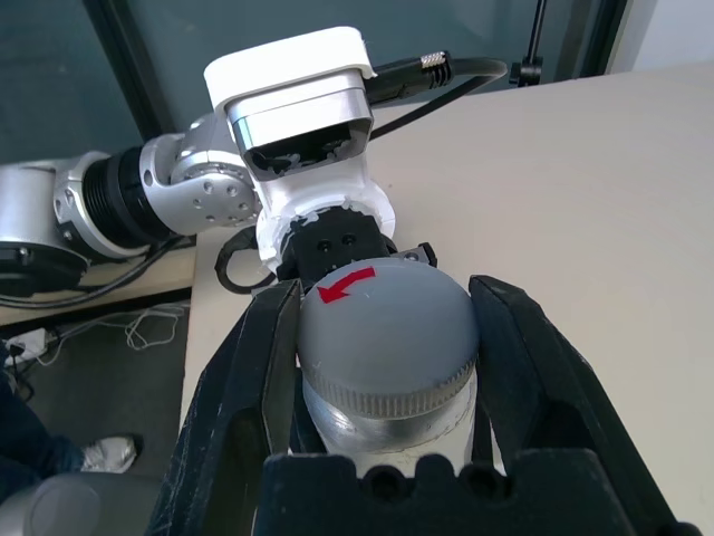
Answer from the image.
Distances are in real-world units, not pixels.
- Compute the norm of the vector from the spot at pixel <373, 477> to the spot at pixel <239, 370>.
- 1.4 inches.
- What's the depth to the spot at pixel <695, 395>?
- 12.5 inches.
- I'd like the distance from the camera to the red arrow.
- 4.9 inches.
